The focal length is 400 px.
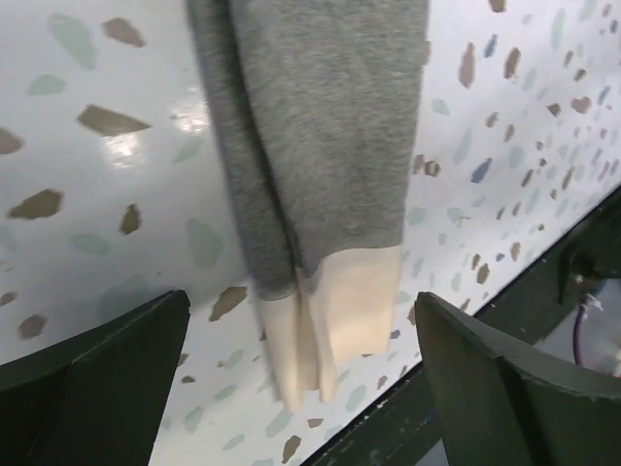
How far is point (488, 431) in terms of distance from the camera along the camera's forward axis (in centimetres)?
8.4

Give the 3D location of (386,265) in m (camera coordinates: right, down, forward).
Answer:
(0.037, 0.016, 0.197)

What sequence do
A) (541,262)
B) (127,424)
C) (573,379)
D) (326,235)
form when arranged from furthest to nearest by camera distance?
(541,262), (326,235), (127,424), (573,379)

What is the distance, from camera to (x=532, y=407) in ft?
0.220

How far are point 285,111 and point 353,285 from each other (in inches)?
3.75

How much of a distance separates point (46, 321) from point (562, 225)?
378mm

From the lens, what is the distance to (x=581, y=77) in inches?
10.45

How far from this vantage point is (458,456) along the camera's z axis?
0.102 metres

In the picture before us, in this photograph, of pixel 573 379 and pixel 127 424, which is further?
pixel 127 424

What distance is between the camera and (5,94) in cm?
10.1

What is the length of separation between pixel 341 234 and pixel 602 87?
260 mm

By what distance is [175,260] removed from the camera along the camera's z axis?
0.146m

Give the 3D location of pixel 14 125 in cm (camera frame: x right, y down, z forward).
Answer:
(-7.6, -2.8, 10.5)

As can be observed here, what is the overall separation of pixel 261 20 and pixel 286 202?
60 mm

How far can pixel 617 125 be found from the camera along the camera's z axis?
333 millimetres

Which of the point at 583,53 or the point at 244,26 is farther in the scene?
the point at 583,53

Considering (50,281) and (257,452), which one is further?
(257,452)

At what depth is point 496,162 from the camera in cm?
24.4

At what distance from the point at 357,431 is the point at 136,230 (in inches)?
8.22

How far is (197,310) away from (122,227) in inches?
1.83

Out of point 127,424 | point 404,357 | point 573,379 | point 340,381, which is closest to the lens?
point 573,379

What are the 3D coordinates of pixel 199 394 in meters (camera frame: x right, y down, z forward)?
(-0.049, 0.071, 0.177)

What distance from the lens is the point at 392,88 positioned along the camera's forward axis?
0.519 ft
